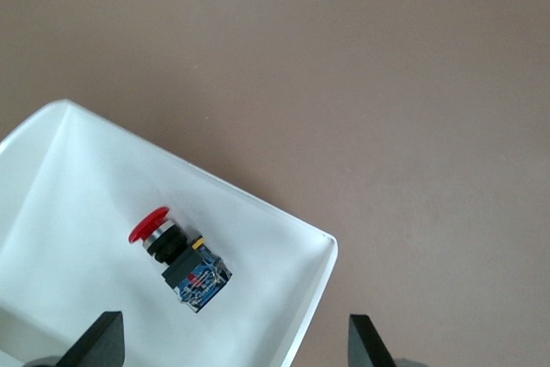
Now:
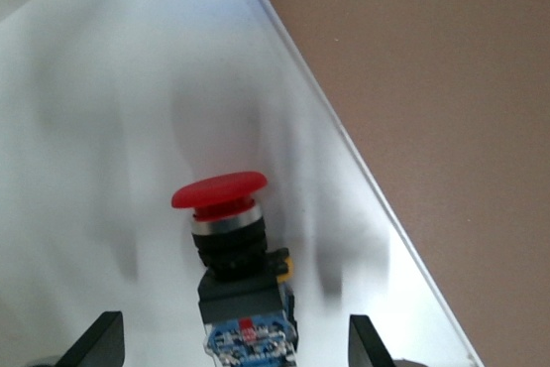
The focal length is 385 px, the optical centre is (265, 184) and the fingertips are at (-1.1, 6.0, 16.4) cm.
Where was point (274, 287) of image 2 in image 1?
[193, 251]
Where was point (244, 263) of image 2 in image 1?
[174, 249]
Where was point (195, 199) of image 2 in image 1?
[137, 233]
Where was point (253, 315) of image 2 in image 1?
[192, 270]
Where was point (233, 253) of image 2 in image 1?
[165, 247]
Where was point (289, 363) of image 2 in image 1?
[222, 284]
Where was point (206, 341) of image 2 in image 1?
[180, 298]
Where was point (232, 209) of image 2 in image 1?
[156, 227]
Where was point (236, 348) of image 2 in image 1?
[193, 292]
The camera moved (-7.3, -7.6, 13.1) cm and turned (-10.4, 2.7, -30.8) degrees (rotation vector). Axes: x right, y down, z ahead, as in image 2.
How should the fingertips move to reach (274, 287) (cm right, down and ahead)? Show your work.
Match in image 1: (193, 251)
Lens distortion: small
With the camera's turn undone = (193, 251) rotated by (10.4, -2.7, 30.8) degrees = (169, 133)
Shift in y = 133 - 287 = -154 px
Pixels from centre = 133 - 184 = -51 px
Depth = (focal length * move down - pixels from centre * move ahead) / shift = (385 * (-7.6) - (-51) * 13.1) / (-154) = (-2926 - (-668.1)) / (-154) = -2257.9 / (-154) = 14.7 cm
Right of the camera = (x - centre x) * depth / focal length = (274 - 265) * 14.7 / 385 = 0.3 cm
Down from the camera = (y - centre y) * depth / focal length = (287 - 184) * 14.7 / 385 = 3.9 cm
Offset = (right, down, depth) - fingertips = (0.3, 3.9, 14.7) - (-1.1, 6.0, 16.4) = (1.4, -2.1, -1.7) cm
Between the fingers? no
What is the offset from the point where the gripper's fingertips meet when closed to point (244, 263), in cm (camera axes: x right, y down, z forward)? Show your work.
Match in image 1: (174, 249)
Lens distortion: small
With the camera's turn undone = (174, 249) rotated by (10.4, -2.7, 30.8) degrees = (153, 121)
Shift in y = 121 - 263 = -142 px
Pixels from centre = 121 - 184 = -63 px
Depth = (focal length * move down - pixels from centre * move ahead) / shift = (385 * (-7.6) - (-63) * 13.1) / (-142) = (-2926 - (-825.3)) / (-142) = -2100.7 / (-142) = 14.8 cm
Right of the camera = (x - centre x) * depth / focal length = (244 - 265) * 14.8 / 385 = -0.8 cm
Down from the camera = (y - centre y) * depth / focal length = (263 - 184) * 14.8 / 385 = 3.0 cm
Offset = (right, down, depth) - fingertips = (-0.8, 3.0, 14.8) - (-1.1, 6.0, 16.4) = (0.3, -3.0, -1.6) cm
Between the fingers? no
